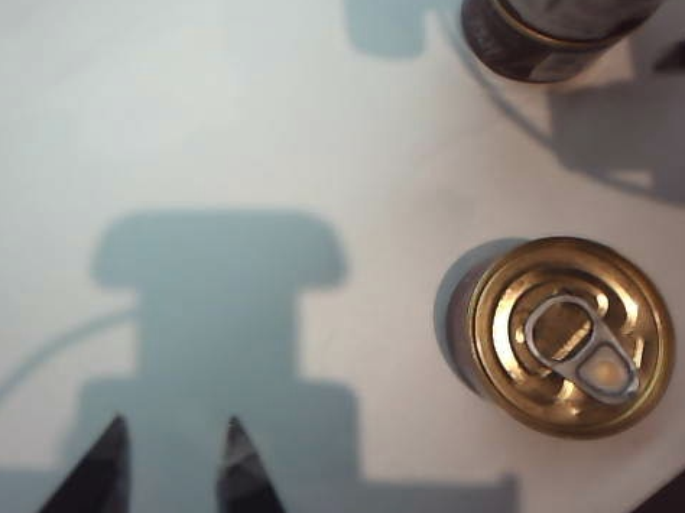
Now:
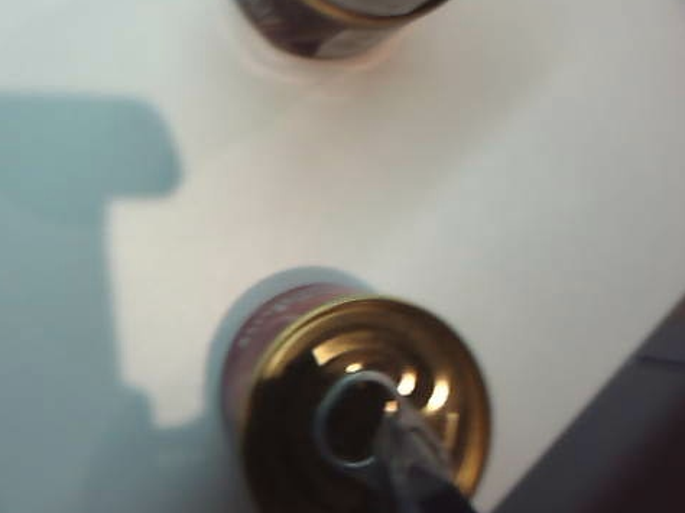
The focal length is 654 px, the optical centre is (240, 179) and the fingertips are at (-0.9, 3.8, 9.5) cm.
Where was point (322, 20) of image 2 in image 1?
[535, 44]
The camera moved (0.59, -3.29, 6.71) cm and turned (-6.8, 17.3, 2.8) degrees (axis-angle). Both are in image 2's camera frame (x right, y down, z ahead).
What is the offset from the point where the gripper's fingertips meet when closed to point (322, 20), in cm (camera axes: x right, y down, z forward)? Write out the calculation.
Match in image 1: (535, 44)
Lens distortion: small
Corrected for the turn = (535, 44) rotated by (6.8, -17.3, -2.8) degrees = (317, -34)
Shift in y = -34 - 20 = -54 px
Pixels from centre = -34 - 179 = -213 px
Depth = (focal length * move down - pixels from centre * move ahead) / shift = (654 * (-3.29) - (-213) * 6.71) / (-54) = (-2151.66 - (-1429.23)) / (-54) = -722.43 / (-54) = 13.4 cm
Right of the camera = (x - centre x) * depth / focal length = (322 - 240) * 13.4 / 654 = 1.7 cm
Down from the camera = (y - centre y) * depth / focal length = (20 - 179) * 13.4 / 654 = -3.3 cm
From the fingertips = (right, down, depth) - fingertips = (1.7, -3.3, 13.4) - (-0.9, 3.8, 9.5) = (2.6, -7.1, 3.9) cm
Between the fingers? no
